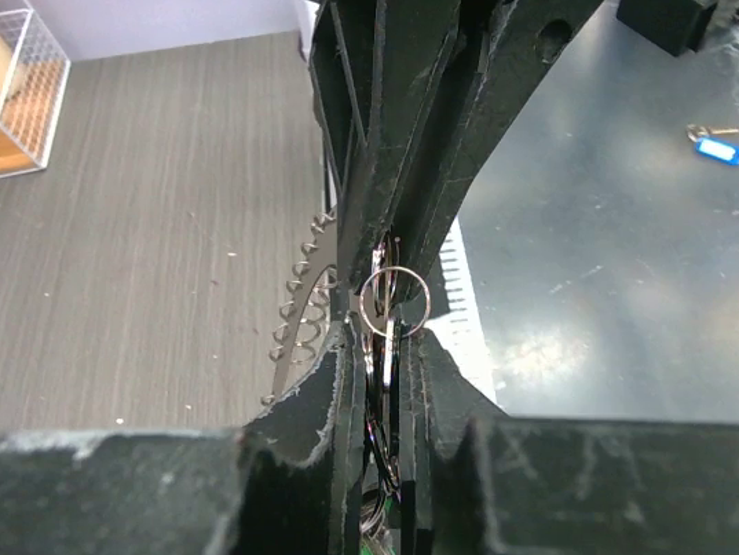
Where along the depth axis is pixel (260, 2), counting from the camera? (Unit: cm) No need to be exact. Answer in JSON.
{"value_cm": 72}

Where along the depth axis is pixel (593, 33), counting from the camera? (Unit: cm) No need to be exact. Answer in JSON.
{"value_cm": 66}

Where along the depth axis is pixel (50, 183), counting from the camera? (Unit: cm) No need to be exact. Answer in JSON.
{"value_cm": 64}

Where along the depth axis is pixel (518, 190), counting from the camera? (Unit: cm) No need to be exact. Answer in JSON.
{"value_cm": 55}

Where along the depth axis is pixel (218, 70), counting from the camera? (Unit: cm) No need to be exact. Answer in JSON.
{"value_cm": 71}

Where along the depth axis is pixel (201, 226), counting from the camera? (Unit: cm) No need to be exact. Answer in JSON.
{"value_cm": 58}

